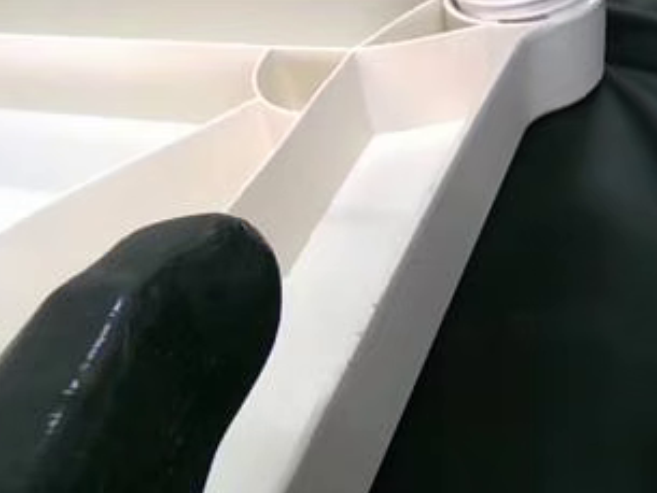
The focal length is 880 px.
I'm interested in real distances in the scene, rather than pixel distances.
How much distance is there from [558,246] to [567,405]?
52 mm

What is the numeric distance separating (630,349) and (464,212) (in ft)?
0.164

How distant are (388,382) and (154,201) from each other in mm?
84

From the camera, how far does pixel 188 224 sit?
9.3 centimetres

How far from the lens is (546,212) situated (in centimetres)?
23.8

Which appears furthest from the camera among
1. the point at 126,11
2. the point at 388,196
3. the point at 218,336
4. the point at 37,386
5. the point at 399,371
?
the point at 126,11

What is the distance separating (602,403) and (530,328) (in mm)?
27

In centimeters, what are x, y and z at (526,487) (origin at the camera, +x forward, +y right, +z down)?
(17.8, 4.0, 4.8)

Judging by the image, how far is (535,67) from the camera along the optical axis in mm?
247

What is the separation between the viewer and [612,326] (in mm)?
203

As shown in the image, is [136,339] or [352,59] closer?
[136,339]

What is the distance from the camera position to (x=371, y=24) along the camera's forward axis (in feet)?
0.907

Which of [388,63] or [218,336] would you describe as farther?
[388,63]

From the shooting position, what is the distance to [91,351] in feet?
0.232

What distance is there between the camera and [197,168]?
234 mm

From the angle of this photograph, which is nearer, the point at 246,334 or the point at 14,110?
the point at 246,334

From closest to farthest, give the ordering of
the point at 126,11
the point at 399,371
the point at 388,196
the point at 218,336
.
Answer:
the point at 218,336
the point at 399,371
the point at 388,196
the point at 126,11

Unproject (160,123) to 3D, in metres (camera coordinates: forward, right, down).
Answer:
(0.291, -0.053, -0.040)

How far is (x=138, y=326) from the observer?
75 millimetres

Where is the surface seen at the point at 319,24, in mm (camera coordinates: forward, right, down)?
(284, -3, -73)

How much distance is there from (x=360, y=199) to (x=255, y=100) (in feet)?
0.161

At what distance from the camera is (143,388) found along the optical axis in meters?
0.073

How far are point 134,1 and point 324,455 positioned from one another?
0.670ft
